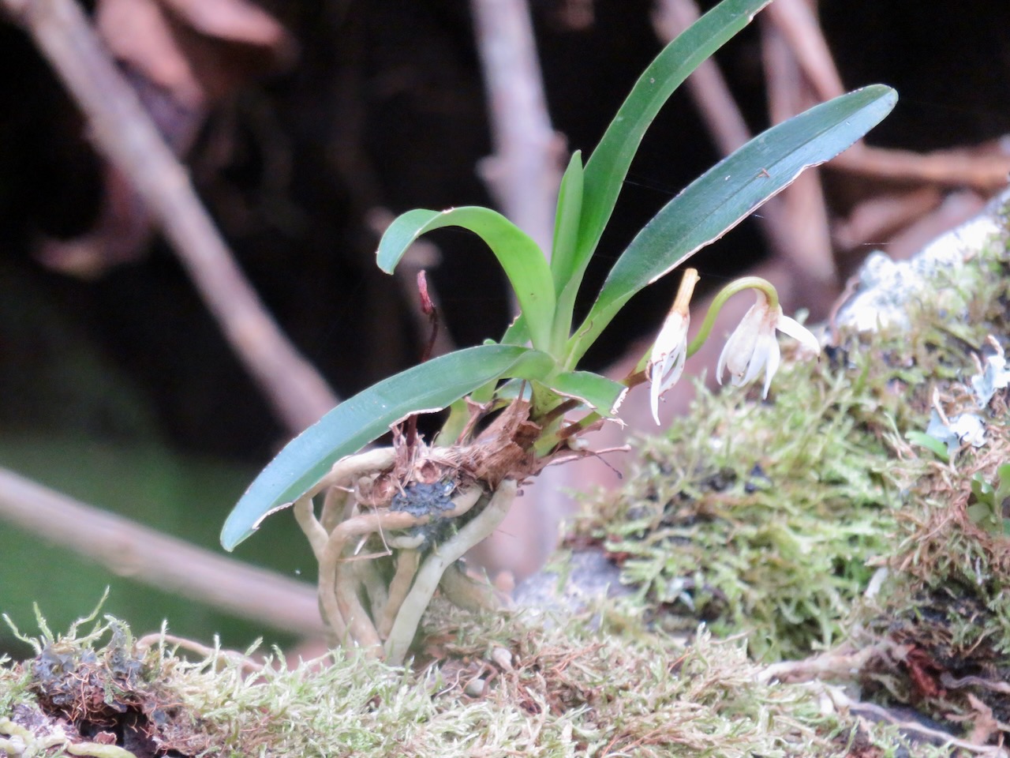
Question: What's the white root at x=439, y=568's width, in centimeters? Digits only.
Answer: 0.4

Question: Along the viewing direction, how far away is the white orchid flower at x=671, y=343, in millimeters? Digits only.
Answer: 177

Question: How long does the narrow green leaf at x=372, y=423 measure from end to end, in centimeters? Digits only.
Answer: 6.1

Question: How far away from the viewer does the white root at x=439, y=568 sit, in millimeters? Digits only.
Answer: 198

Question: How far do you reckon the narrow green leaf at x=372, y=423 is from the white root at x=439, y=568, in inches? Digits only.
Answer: 1.5

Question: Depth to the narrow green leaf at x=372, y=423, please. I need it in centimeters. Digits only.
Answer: 17.4

